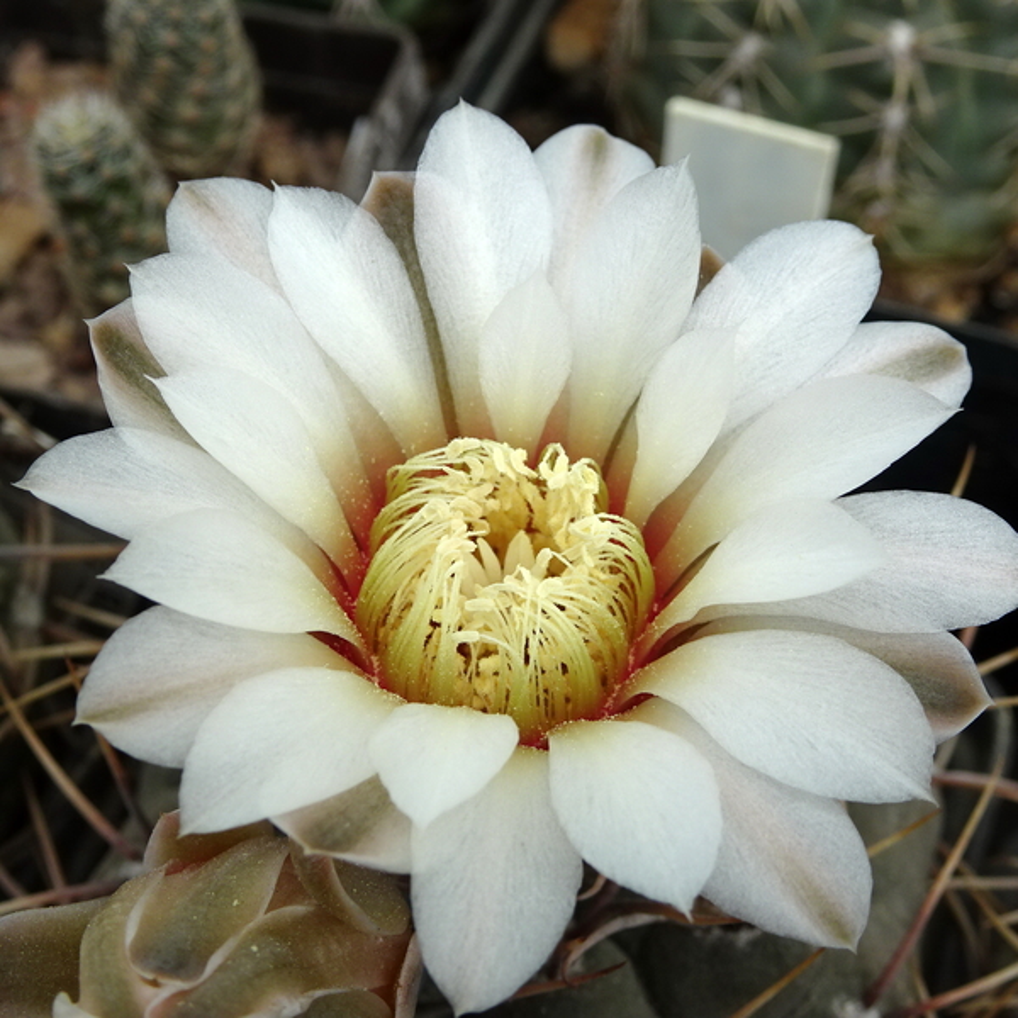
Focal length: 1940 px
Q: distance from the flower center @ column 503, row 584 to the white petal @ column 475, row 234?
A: approximately 0.9 inches
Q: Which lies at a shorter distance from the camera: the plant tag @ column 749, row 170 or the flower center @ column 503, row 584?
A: the flower center
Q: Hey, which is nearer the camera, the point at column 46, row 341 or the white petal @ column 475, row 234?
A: the white petal @ column 475, row 234
